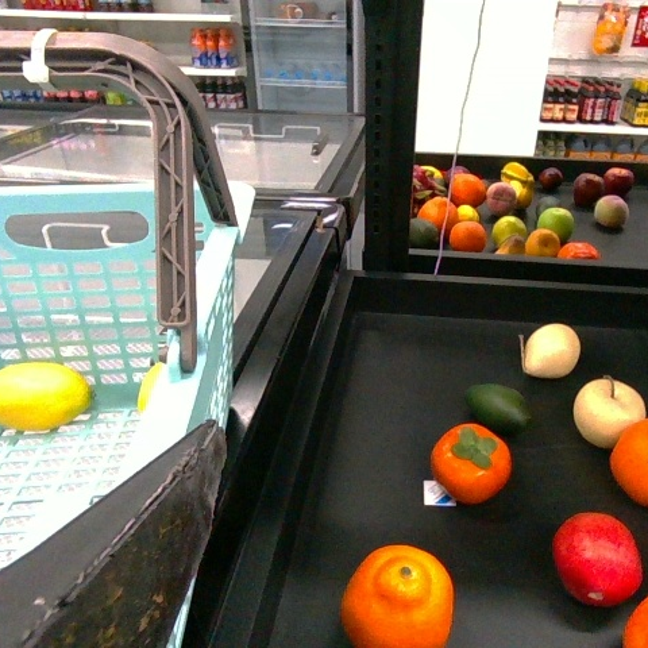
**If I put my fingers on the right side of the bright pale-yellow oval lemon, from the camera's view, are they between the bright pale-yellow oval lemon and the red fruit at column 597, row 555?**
yes

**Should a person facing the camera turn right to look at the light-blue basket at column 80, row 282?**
yes

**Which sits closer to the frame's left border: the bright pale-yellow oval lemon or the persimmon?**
the bright pale-yellow oval lemon

